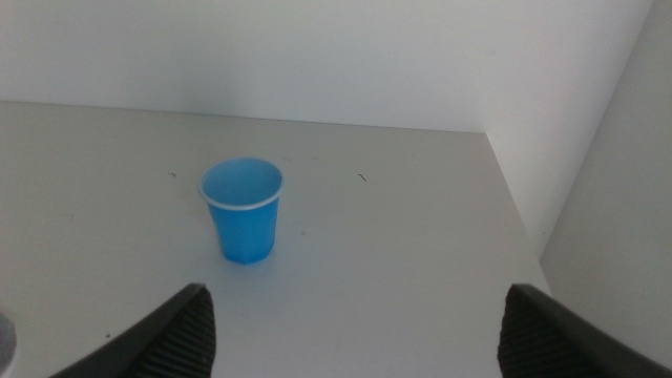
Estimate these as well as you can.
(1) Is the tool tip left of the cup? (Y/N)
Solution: N
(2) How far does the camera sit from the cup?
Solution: Depth: 42.9 centimetres.
